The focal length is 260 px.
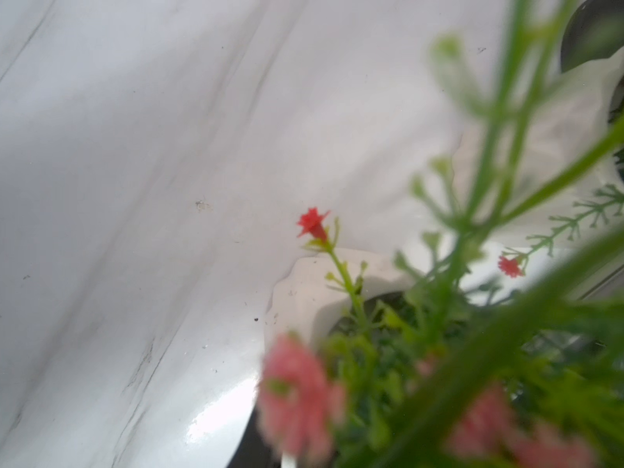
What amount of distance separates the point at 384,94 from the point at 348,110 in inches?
1.08

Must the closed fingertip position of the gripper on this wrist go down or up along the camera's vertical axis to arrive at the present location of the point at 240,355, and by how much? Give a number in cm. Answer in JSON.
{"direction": "down", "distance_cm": 2.1}

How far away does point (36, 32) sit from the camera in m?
0.141

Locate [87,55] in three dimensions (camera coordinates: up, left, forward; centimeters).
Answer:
(9.9, 13.3, 14.6)

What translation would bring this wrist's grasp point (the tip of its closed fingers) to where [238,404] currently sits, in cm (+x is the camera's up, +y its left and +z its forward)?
(-4.9, 4.1, 6.5)

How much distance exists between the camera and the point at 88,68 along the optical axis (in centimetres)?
14.6

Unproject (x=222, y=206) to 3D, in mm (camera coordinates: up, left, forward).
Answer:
(16, 56, 159)

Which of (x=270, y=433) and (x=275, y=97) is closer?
(x=270, y=433)

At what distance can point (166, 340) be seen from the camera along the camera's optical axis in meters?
0.154

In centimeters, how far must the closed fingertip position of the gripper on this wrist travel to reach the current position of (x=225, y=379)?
8.7

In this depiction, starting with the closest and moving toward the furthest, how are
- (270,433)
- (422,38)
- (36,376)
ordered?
(270,433)
(36,376)
(422,38)

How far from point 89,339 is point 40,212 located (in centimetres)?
7.4

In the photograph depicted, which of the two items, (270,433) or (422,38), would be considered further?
(422,38)

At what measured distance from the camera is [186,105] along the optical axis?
15.6 centimetres

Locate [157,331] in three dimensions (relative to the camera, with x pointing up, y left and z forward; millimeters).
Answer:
(-54, 92, 153)

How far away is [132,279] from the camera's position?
0.493ft

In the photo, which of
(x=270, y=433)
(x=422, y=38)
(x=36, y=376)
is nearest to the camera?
(x=270, y=433)

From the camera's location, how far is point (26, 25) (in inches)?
5.51

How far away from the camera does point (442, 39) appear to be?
18.6cm

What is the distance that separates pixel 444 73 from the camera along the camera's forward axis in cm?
18.6

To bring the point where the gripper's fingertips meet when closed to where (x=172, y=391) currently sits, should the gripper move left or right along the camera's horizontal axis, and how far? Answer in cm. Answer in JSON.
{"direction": "left", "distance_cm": 7.9}

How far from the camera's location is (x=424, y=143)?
0.183 m

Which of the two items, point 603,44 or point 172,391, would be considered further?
point 603,44

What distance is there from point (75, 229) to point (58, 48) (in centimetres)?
9.9

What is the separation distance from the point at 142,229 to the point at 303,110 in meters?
0.121

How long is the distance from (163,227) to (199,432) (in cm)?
11.7

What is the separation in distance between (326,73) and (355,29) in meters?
0.035
